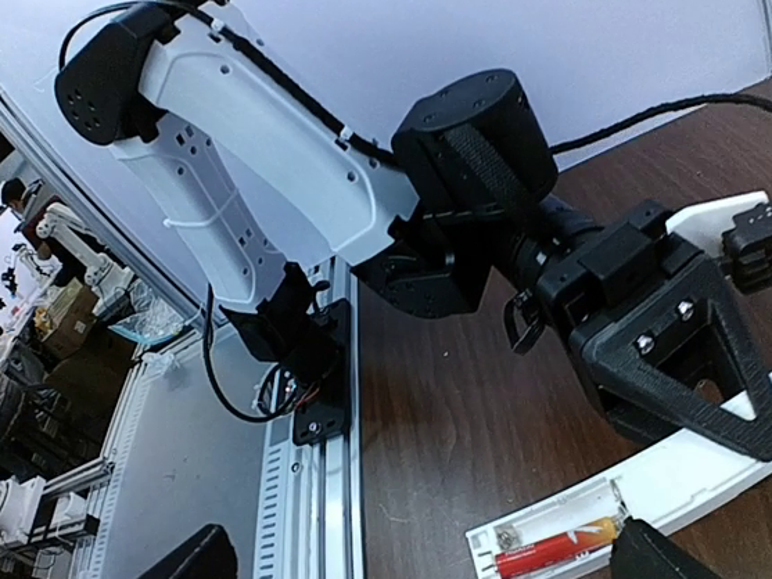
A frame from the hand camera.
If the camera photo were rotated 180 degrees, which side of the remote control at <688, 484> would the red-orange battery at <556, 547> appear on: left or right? right
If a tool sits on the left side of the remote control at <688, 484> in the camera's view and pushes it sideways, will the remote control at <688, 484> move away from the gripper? yes
